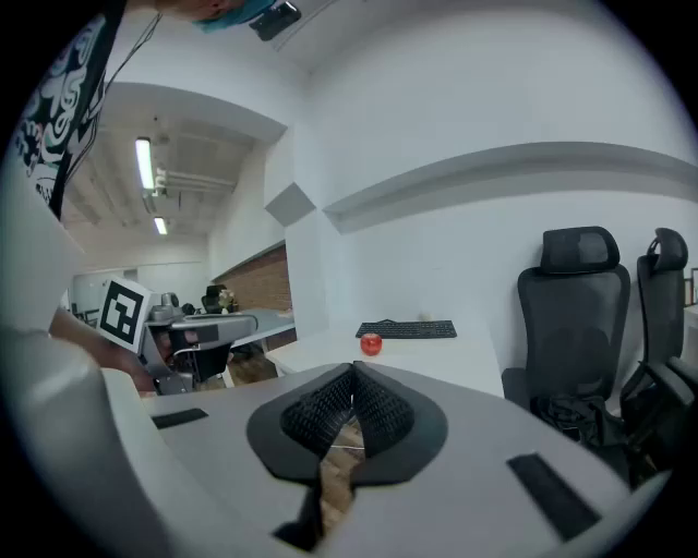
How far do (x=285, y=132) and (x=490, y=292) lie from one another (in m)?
1.706

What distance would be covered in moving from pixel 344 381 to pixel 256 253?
2278 millimetres

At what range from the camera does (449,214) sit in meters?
0.712

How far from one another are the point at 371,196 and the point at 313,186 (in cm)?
39.6

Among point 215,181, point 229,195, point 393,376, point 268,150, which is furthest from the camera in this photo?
point 229,195

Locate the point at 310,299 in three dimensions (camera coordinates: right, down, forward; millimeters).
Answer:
(-284, 129, 1151)

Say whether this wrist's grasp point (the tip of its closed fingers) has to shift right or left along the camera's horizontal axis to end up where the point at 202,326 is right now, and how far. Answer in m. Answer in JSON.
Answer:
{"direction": "left", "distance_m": 0.148}

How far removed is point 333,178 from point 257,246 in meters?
1.470

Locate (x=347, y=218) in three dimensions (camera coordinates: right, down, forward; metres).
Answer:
(-0.020, -0.441, 1.115)

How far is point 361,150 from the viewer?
0.792 m

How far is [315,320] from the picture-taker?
1132 millimetres

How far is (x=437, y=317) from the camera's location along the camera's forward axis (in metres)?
0.797

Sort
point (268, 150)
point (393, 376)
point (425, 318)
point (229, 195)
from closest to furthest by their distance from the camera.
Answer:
point (393, 376) < point (425, 318) < point (268, 150) < point (229, 195)

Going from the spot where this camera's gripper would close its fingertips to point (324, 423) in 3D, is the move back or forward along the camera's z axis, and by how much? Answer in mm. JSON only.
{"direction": "back", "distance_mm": 35}

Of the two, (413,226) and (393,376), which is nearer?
(393,376)

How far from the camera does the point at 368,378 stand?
0.086 meters

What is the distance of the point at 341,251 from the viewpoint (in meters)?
1.133

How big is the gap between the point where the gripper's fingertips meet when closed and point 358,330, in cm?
78.0

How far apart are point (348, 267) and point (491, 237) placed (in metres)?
0.859

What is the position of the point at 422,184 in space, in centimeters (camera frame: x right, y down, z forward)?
(39.0, -52.1, 77.3)

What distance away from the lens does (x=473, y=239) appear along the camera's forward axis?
65.7 centimetres

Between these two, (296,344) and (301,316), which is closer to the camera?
(296,344)

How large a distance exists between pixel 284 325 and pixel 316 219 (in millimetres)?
905

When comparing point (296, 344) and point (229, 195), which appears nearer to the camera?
point (296, 344)

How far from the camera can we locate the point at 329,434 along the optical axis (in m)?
0.076

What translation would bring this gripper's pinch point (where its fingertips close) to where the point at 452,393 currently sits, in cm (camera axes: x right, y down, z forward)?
(5.0, -0.5, -5.1)

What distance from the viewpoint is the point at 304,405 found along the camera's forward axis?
0.061m
